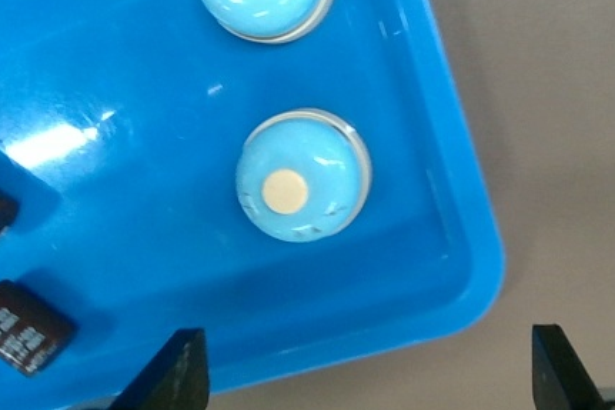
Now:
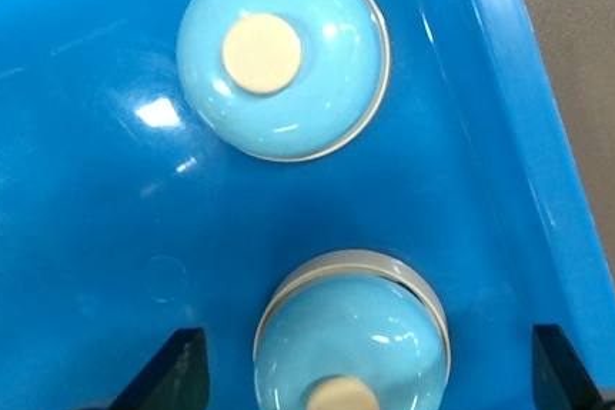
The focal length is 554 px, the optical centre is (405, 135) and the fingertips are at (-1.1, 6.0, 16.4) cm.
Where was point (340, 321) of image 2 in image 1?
[288, 140]
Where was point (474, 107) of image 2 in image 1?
[387, 11]
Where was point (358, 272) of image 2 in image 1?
[309, 117]
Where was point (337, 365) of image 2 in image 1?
[284, 164]
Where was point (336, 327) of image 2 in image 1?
[285, 143]
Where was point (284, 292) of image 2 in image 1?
[260, 130]
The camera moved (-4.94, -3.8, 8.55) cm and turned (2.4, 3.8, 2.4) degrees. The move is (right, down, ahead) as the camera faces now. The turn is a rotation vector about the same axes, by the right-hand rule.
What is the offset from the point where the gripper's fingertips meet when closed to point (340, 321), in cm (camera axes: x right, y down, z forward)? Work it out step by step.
In image 1: (288, 140)
Lens distortion: small
Without the rotation = (288, 140) rotated by (-2.4, -3.8, -2.4) degrees = (250, 169)
Disparity in y = 169 - 321 = -152 px
Pixels from centre = 169 - 135 = 34 px
Depth = (focal length * move down - pixels from centre * move ahead) / disparity = (554 * (-3.8) - 34 * 8.55) / (-152) = (-2105.2 - 290.7) / (-152) = -2395.9 / (-152) = 15.8 cm
Right of the camera = (x - centre x) * depth / focal length = (340 - 405) * 15.8 / 554 = -1.9 cm
Down from the camera = (y - centre y) * depth / focal length = (321 - 135) * 15.8 / 554 = 5.3 cm
From the fingertips = (right, down, depth) - fingertips = (-1.9, 5.3, 15.8) - (-1.1, 6.0, 16.4) = (-0.8, -0.7, -0.6) cm
Is that point where the fingertips would close? yes
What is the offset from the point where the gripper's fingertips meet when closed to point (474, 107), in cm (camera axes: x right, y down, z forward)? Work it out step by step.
In image 1: (387, 11)
Lens distortion: small
Without the rotation = (387, 11) rotated by (-2.4, -3.8, -2.4) degrees = (346, 36)
Disparity in x = 346 - 474 = -128 px
Pixels from centre = 346 - 405 = -59 px
Depth = (focal length * move right - pixels from centre * move ahead) / disparity = (554 * (-4.94) - (-59) * 8.55) / (-128) = (-2736.76 - (-504.45)) / (-128) = -2232.31 / (-128) = 17.4 cm
Right of the camera = (x - centre x) * depth / focal length = (474 - 405) * 17.4 / 554 = 2.2 cm
Down from the camera = (y - centre y) * depth / focal length = (107 - 135) * 17.4 / 554 = -0.9 cm
From the fingertips = (right, down, depth) - fingertips = (2.2, -0.9, 17.4) - (-1.1, 6.0, 16.4) = (3.3, -6.9, 1.0) cm
Is that point where the fingertips would close? no
